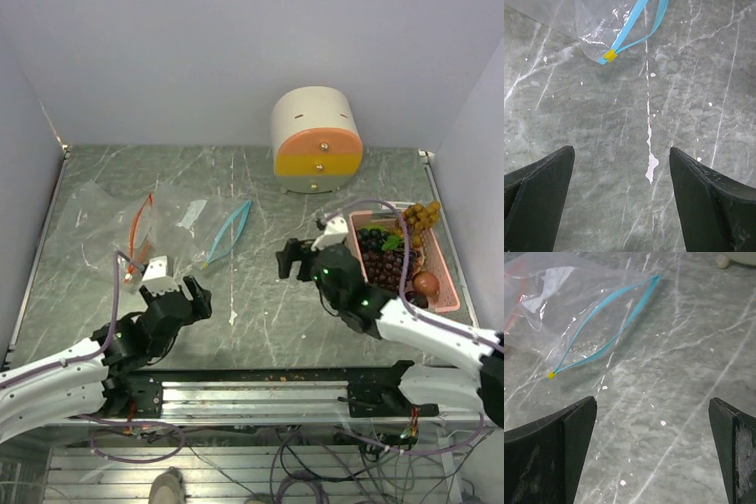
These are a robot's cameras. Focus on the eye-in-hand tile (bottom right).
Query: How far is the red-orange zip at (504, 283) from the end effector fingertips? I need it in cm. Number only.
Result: 41.7
